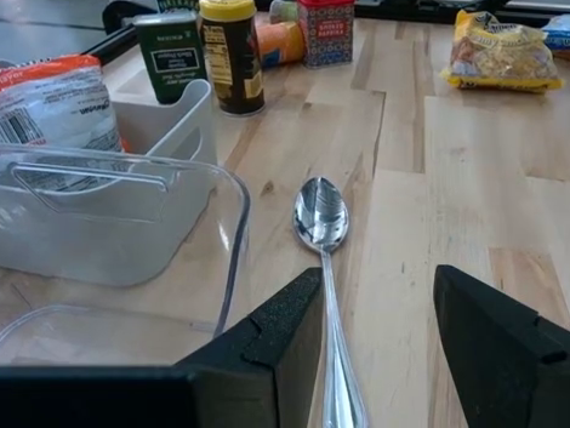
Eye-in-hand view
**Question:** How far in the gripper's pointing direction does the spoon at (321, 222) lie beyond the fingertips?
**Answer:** 0.156 metres

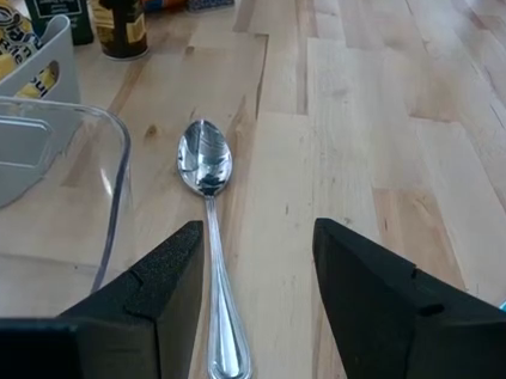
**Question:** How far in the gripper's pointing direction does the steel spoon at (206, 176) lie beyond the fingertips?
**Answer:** 0.149 metres

